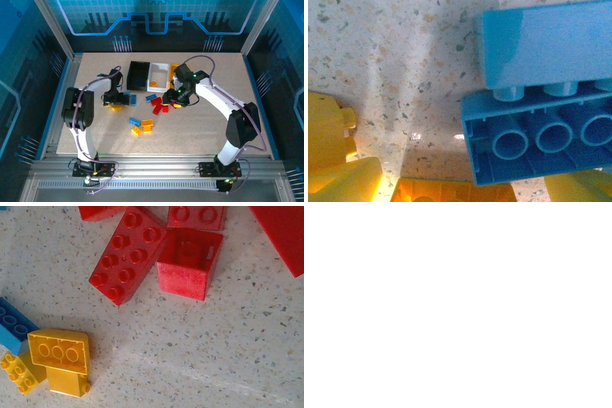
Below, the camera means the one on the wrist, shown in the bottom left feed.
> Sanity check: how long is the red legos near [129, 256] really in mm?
63 mm.
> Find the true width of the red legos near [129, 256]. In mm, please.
35 mm.
